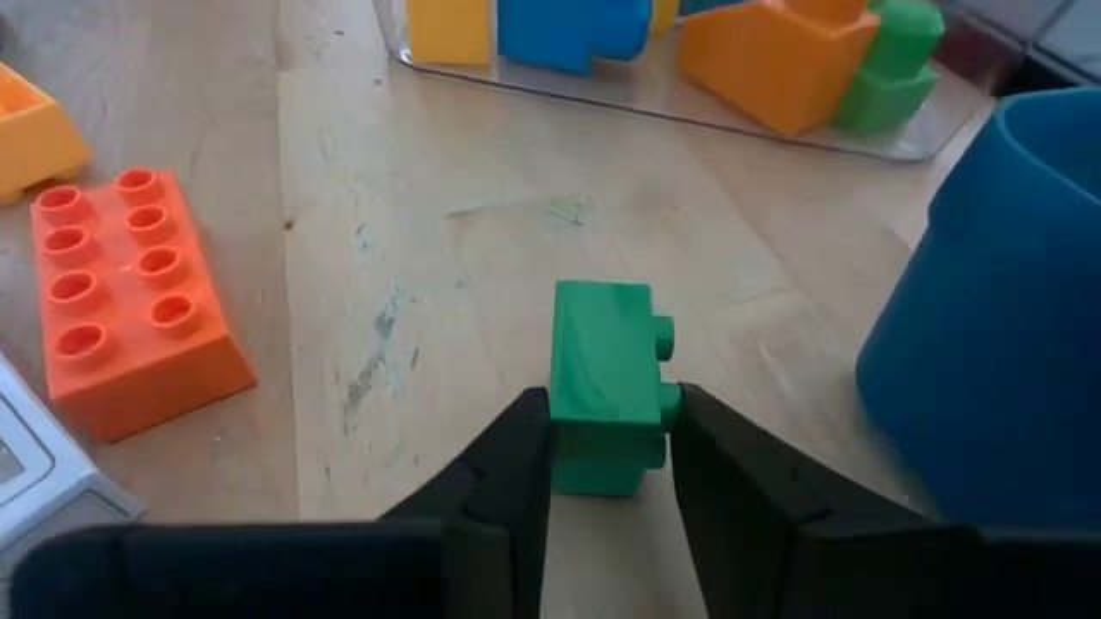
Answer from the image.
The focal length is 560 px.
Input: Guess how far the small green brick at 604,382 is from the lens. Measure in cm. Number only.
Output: 10.1
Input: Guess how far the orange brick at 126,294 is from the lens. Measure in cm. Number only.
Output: 12.0
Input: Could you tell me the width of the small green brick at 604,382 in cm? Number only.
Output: 2.3
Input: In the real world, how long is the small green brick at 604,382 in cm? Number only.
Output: 4.5
